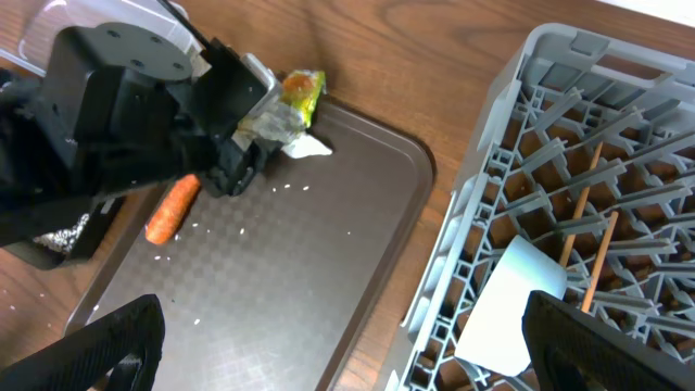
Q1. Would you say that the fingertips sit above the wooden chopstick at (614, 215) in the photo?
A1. No.

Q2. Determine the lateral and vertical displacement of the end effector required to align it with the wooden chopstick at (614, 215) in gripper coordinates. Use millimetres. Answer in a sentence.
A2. Shift 278 millimetres right and 100 millimetres down.

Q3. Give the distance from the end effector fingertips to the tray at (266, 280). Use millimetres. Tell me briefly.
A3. Roughly 324 millimetres.

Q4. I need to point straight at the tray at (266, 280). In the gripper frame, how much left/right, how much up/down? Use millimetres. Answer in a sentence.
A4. Shift 90 millimetres left and 185 millimetres down.

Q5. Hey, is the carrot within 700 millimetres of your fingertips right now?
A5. yes

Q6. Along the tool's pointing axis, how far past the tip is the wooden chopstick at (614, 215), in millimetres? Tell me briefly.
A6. About 250 millimetres.

